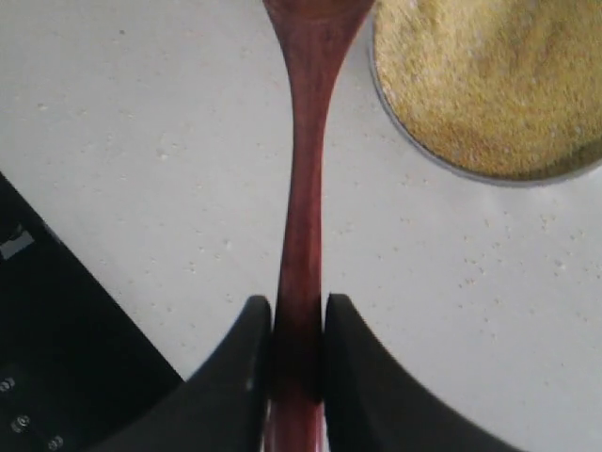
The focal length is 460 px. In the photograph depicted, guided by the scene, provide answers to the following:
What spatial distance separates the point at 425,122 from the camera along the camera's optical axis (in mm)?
237

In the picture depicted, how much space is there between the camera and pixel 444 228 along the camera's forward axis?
289 millimetres

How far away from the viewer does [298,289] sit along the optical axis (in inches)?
4.18

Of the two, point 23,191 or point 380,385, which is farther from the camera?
point 23,191

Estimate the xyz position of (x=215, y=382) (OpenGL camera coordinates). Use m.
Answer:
(-0.014, -0.029, -0.077)

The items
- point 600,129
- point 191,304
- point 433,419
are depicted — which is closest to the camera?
point 433,419

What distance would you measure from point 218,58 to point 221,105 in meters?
0.03

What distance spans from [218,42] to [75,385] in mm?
261

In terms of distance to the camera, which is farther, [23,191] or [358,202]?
[23,191]

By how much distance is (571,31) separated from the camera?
23.7 centimetres

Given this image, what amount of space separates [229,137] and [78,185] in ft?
0.38

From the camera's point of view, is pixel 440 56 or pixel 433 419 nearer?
pixel 433 419

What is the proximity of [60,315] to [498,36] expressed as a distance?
33.6 centimetres

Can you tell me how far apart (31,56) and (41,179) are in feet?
0.28

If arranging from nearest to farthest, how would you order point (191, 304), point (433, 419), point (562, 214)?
point (433, 419) → point (562, 214) → point (191, 304)

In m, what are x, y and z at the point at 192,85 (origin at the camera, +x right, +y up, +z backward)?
(-0.071, 0.081, -0.310)

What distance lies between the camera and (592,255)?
276 mm

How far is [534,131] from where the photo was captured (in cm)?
23.3

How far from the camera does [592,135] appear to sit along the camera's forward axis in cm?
22.9

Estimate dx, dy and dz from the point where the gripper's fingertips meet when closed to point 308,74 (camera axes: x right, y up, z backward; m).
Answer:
(0.003, 0.067, -0.004)

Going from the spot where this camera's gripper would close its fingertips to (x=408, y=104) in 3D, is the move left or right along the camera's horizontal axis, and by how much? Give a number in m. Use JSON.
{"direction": "right", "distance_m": 0.056}

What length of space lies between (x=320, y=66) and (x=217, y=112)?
0.640 ft

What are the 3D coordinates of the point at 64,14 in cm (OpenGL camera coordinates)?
(-16.1, 13.2, -32.1)

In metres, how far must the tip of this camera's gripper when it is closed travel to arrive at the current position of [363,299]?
0.19

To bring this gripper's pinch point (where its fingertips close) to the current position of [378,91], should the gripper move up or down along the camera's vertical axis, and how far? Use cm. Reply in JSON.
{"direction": "up", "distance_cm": 8.7}

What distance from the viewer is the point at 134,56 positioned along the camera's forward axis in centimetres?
31.5

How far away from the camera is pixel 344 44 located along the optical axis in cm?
12.5
